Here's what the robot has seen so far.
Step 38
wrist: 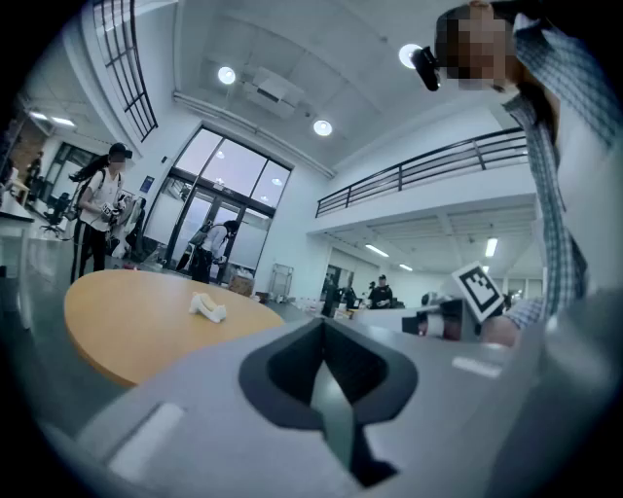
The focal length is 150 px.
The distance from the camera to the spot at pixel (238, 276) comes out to 10.0 ft.
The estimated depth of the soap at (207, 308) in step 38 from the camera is 1.5 ft.
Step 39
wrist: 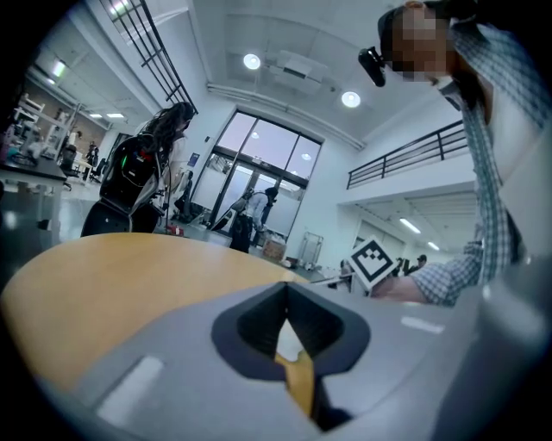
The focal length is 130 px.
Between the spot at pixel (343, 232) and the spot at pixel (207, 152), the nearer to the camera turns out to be the spot at pixel (207, 152).
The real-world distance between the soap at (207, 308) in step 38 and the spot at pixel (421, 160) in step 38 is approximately 10.6 ft.
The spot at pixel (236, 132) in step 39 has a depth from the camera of 11.1 ft.
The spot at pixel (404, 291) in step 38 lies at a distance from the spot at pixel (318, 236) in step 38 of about 12.7 ft.
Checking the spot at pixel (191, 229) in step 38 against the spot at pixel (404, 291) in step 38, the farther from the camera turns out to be the spot at pixel (404, 291) in step 38.
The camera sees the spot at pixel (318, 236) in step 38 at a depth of 14.8 ft.
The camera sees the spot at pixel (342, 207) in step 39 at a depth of 12.0 ft.
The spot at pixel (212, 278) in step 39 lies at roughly 1.2 ft from the camera.
